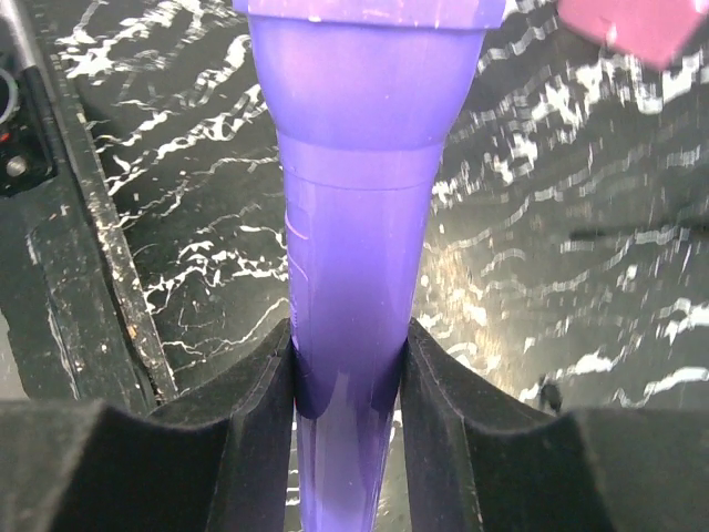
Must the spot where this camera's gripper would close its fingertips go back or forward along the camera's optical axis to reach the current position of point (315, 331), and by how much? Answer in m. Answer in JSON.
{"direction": "back", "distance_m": 0.042}

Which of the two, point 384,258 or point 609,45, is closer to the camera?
point 384,258

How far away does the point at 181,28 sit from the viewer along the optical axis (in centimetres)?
44.1

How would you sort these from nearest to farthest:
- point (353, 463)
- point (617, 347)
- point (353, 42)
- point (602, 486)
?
1. point (602, 486)
2. point (353, 42)
3. point (353, 463)
4. point (617, 347)

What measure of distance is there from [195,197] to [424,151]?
1.261ft

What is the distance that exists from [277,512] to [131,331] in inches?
15.56

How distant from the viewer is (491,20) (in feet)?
0.228

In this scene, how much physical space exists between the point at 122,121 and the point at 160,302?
19.2cm

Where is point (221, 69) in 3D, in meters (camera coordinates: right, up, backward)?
(-0.134, 0.201, -0.431)

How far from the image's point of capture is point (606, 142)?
37.4 centimetres

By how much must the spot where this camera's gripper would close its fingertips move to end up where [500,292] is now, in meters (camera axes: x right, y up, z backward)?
(0.127, 0.001, -0.228)

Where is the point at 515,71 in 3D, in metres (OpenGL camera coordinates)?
(0.145, 0.180, -0.389)

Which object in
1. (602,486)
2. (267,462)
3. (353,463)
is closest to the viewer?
(602,486)

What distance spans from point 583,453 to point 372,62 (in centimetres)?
6.0

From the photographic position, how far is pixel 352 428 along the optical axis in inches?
4.88

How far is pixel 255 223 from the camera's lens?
413mm

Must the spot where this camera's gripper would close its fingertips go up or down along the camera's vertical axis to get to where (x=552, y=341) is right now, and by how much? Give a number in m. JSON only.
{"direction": "down", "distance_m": 0.041}

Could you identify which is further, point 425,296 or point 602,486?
point 425,296

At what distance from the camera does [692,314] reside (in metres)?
0.354

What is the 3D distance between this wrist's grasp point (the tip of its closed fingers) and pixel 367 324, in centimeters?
4.7

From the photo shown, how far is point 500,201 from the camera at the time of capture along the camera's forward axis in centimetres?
38.3

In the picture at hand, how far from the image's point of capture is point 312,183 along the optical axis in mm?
84

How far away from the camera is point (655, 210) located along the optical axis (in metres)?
0.364

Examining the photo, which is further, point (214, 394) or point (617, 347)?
point (617, 347)

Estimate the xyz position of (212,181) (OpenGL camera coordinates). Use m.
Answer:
(-0.139, 0.087, -0.423)
